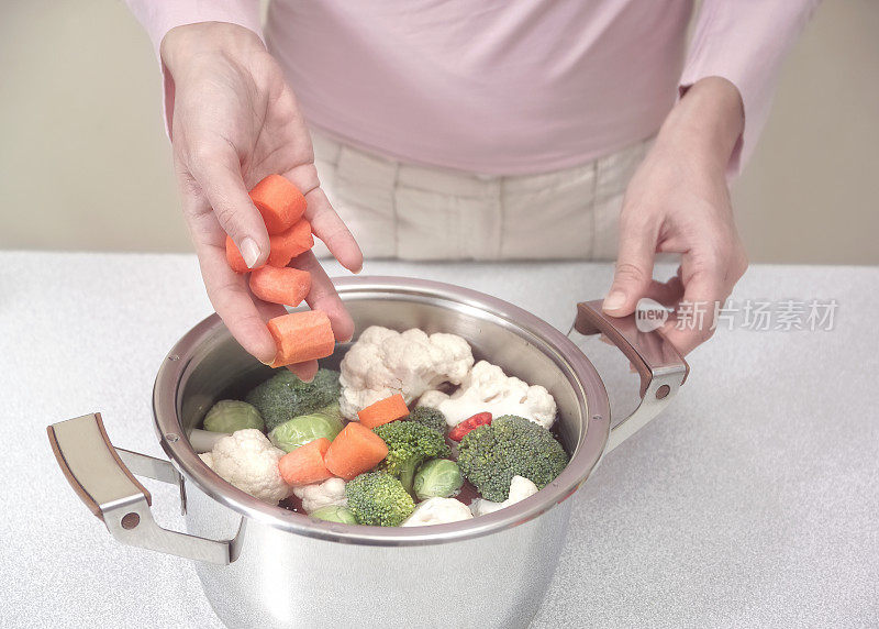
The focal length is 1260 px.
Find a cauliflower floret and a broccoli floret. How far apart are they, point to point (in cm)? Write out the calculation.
Cauliflower floret: pixel (400, 365), depth ≈ 70.3 cm
Broccoli floret: pixel (510, 455), depth ≈ 65.0 cm
Gap in the image plane ≈ 7.3 cm
Depth gap = 70.3 - 65.0 = 5.3 cm
Distance = √(gap in the image plane² + depth gap²) = √(7.3² + 5.3²) = 9.0 cm
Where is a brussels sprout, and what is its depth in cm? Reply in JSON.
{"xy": [308, 428], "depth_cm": 67.5}
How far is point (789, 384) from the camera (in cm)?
84.8
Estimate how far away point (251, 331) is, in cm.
64.4
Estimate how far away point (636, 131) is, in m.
0.916
